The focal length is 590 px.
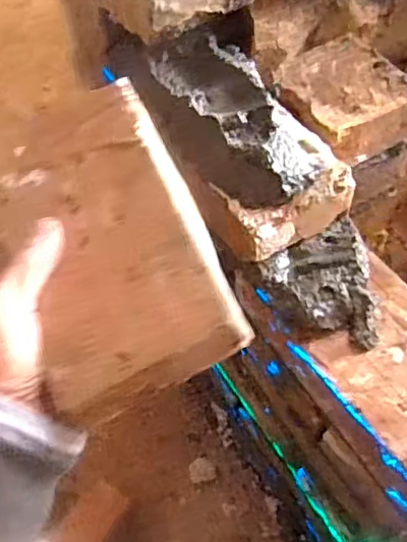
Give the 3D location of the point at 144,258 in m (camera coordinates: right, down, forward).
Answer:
(-0.032, -0.007, 0.323)

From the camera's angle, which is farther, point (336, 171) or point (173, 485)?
point (173, 485)

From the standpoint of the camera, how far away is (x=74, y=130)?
14.38 inches

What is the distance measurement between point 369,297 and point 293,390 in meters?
0.121

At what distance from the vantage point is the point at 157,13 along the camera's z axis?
459mm

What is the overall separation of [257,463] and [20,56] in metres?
1.020

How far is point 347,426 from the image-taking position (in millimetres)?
461

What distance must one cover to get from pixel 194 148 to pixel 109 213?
0.580 ft

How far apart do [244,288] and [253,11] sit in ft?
0.834

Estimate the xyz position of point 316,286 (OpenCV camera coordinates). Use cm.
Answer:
(8.8, 1.2, 46.4)

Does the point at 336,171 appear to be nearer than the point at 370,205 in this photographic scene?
Yes

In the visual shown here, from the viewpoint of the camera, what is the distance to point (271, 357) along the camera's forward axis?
540 millimetres

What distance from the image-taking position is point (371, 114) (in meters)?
0.521

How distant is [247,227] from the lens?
45.8 cm

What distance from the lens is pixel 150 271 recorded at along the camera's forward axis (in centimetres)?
32.0

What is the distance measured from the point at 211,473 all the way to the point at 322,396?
1.056ft

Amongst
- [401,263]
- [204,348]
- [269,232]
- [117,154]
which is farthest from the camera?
[401,263]

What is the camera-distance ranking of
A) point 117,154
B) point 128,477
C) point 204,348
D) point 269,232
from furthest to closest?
1. point 128,477
2. point 269,232
3. point 117,154
4. point 204,348

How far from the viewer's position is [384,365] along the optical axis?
0.449 meters

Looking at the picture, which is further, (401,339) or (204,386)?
(204,386)

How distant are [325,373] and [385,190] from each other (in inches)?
10.32

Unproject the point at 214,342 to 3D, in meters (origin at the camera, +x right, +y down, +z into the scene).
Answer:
(0.006, 0.037, 0.311)

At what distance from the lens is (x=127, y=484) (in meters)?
0.745
